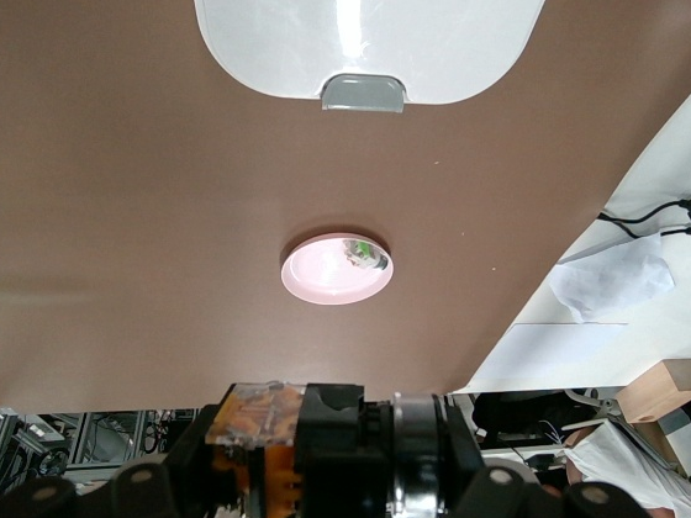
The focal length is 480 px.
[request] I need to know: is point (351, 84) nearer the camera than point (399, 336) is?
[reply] yes
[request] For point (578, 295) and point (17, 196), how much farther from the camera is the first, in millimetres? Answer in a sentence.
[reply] Relative to the camera, point (578, 295) is deeper than point (17, 196) by 322 mm.
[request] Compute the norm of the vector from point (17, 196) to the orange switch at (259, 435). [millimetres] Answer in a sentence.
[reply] The direct distance between point (17, 196) and the orange switch at (259, 435) works out to 647 mm.
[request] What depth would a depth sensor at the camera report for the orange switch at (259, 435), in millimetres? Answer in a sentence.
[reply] In camera coordinates, the orange switch at (259, 435) has a depth of 126 mm.
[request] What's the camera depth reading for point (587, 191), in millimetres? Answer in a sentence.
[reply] In camera coordinates, point (587, 191) has a depth of 705 mm.
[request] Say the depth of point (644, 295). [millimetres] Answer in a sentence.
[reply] Seen from the camera, point (644, 295) lies at a depth of 966 mm.
